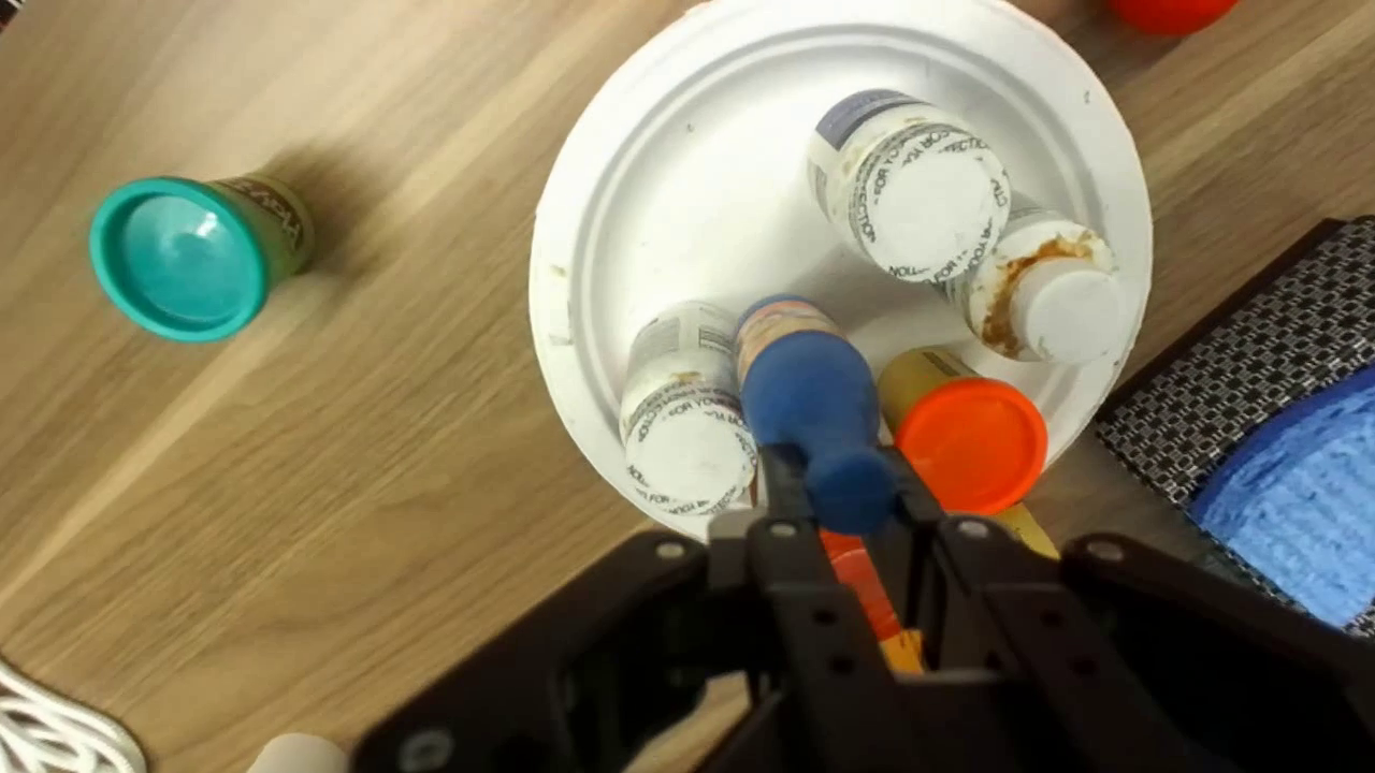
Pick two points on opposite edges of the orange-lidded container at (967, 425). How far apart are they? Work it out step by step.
Actual size ≈ 6.7 cm
Opposite edges: (907, 351), (1021, 498)
Size in the image = √((1021 − 907)² + (498 − 351)²) = 186 px
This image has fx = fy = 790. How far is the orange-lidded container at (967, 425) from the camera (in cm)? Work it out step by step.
Distance = focal length × actual size / size in the image = 790 × 6.7 / 186 = 28.5 cm
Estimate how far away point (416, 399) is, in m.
0.32
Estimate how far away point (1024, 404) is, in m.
0.26
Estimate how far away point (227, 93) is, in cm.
27.1
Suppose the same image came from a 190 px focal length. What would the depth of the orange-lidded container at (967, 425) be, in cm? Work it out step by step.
Distance = focal length × actual size / size in the image = 190 × 6.7 / 186 = 6.8 cm
